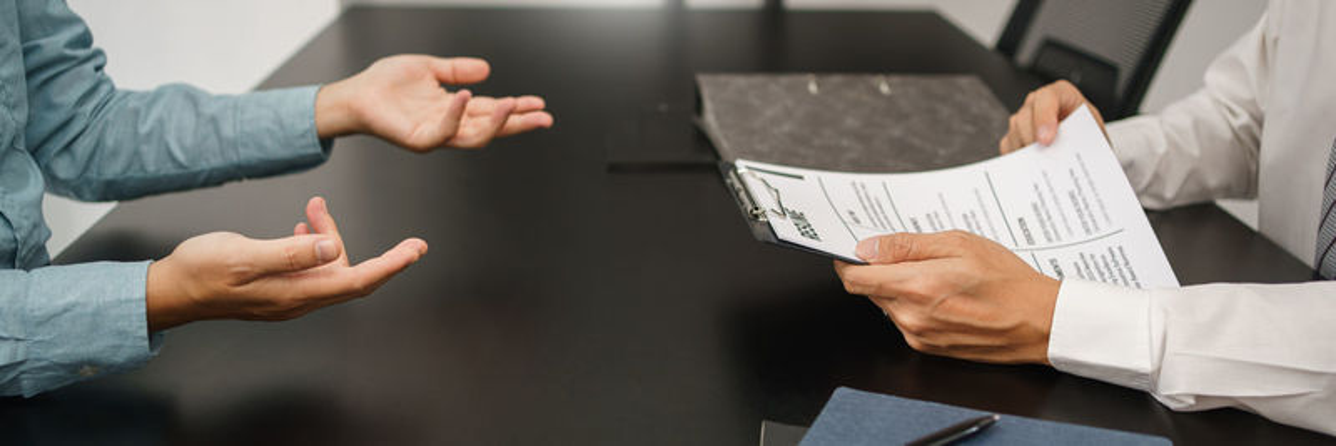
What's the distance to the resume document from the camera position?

84.8 cm.

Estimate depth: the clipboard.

73.8 cm.

